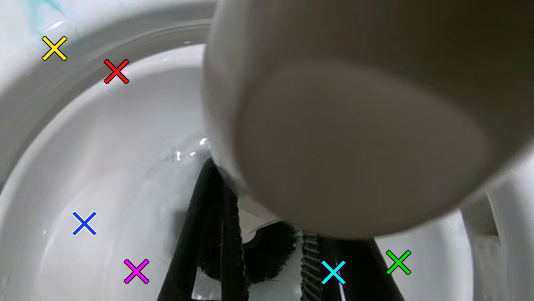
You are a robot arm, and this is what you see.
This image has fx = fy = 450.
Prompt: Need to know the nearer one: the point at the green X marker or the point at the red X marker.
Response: Pretty sure it's the point at the red X marker.

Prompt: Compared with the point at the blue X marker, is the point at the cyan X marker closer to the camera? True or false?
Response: true

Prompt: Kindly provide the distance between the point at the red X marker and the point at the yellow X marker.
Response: Approximately 2.3 in.

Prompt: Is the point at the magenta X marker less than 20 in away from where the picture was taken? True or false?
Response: true

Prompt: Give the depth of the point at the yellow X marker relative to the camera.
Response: Somewhere near 7.5 in.

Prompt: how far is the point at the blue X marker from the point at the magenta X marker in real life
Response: It comes to 2.4 in.

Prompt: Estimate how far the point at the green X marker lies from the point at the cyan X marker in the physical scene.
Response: That's roughly 8.7 in.

